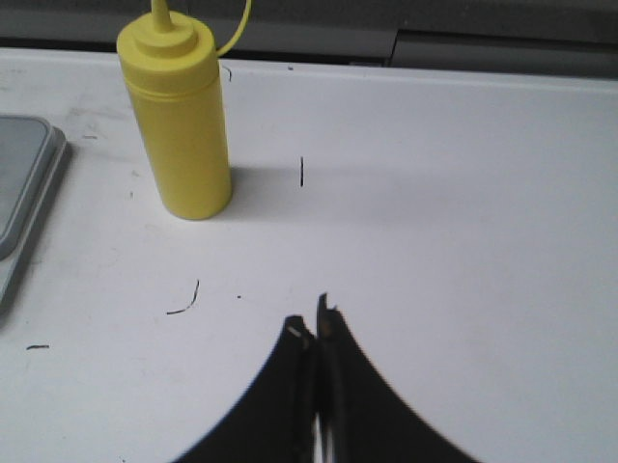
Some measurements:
For alignment with the bottle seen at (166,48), the direction of travel is left.
For the fingers to line up with the scale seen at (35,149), the hand should shift 23.3 cm to the left.
The gripper's remaining advance to be level with the bottle is 20.3 cm.
For the fingertips to be even with the scale, the arm must advance 30.0 cm.
